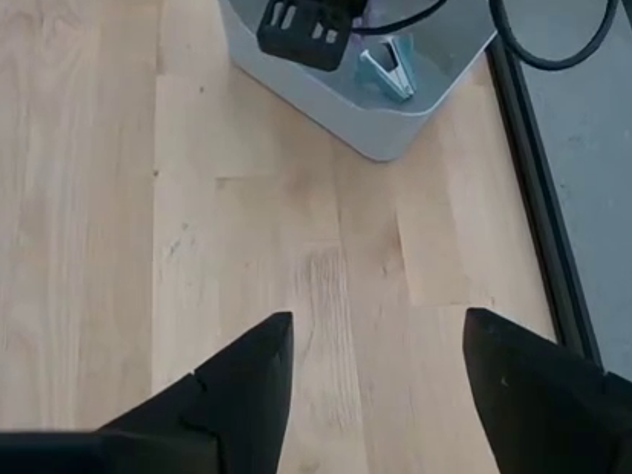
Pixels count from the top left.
the white bin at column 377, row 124 distance along gripper axis (cm) = 28
the white bin vertical displacement from TCP boresight, wrist camera (cm; count down as positive) = -1
